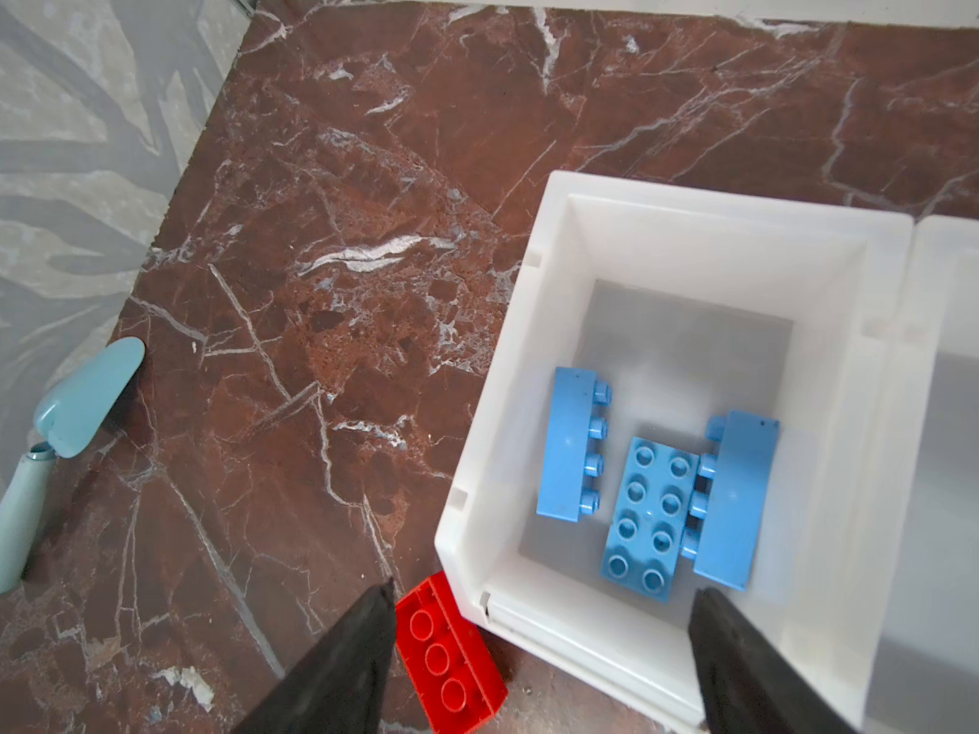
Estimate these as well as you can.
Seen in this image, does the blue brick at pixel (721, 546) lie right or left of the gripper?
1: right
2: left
1
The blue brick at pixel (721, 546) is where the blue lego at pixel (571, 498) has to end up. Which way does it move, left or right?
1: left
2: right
2
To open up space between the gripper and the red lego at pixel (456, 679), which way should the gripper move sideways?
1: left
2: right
2
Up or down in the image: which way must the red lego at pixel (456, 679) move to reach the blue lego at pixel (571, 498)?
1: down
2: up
2
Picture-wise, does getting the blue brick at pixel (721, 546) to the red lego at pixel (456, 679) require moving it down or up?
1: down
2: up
1
